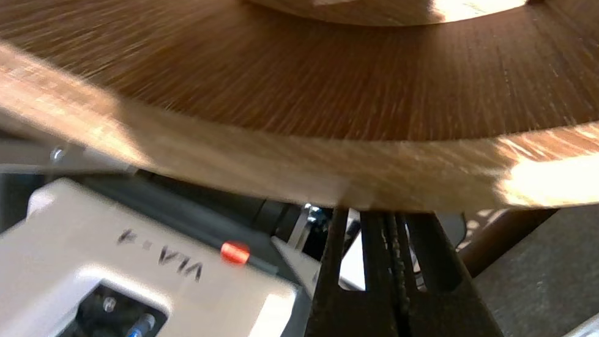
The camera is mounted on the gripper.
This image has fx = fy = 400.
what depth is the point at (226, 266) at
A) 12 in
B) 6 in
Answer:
A
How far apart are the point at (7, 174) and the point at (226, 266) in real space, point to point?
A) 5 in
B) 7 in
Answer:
B
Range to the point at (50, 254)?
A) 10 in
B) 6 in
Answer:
A
